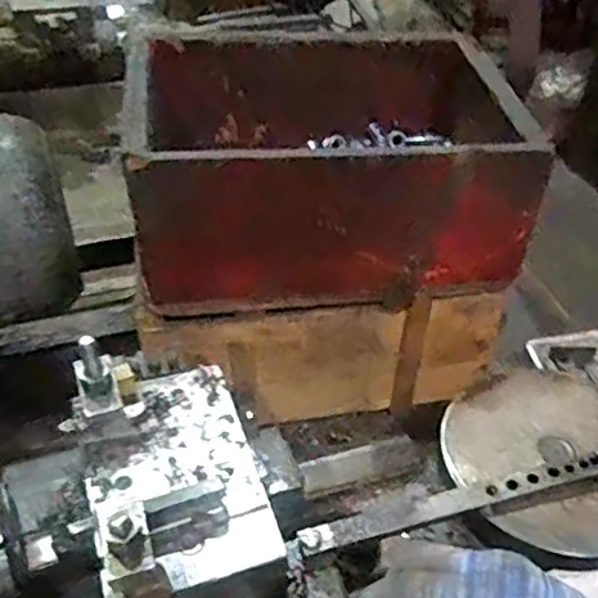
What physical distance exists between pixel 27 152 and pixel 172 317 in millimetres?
193

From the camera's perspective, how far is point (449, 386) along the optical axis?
0.781 metres

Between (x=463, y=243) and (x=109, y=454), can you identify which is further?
(x=463, y=243)

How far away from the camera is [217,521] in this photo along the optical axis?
470mm

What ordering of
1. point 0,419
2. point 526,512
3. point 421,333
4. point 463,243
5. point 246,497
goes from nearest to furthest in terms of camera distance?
point 246,497, point 526,512, point 463,243, point 421,333, point 0,419

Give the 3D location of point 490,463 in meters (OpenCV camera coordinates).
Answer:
(0.156, 0.134, 0.581)

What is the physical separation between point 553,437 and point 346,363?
0.241 metres

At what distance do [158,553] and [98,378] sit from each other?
125mm

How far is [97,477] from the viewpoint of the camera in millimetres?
501

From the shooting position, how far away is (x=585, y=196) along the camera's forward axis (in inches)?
104.37

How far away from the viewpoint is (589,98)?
7.992ft

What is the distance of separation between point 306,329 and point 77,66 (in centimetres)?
72.6

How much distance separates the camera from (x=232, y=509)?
48.4 cm

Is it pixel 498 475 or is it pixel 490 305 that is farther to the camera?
pixel 490 305

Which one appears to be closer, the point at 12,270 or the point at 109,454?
the point at 109,454

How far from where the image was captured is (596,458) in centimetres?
56.5

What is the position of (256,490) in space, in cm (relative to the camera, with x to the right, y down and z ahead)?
(-2.9, 13.1, 49.4)

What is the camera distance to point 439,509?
0.528 meters

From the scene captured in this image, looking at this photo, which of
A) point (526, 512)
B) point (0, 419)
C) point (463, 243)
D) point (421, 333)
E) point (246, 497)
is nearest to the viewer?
point (246, 497)

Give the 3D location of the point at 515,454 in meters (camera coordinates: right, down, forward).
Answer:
(0.178, 0.128, 0.587)

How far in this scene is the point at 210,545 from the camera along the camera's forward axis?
1.532ft

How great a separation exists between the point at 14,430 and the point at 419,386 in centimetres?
45.0

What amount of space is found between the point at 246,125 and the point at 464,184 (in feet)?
0.938
